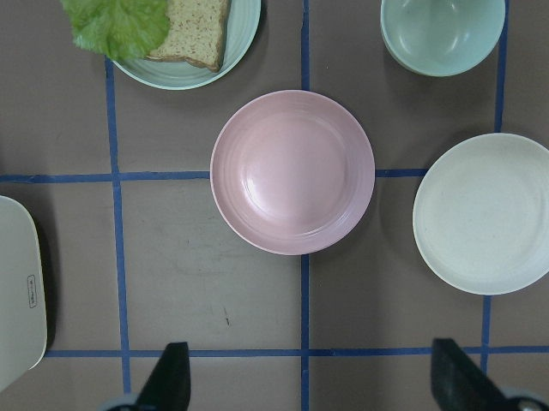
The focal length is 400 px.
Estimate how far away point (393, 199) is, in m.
0.51
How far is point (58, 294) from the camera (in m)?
0.53
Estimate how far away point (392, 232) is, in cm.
51.6
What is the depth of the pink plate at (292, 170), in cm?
50.4
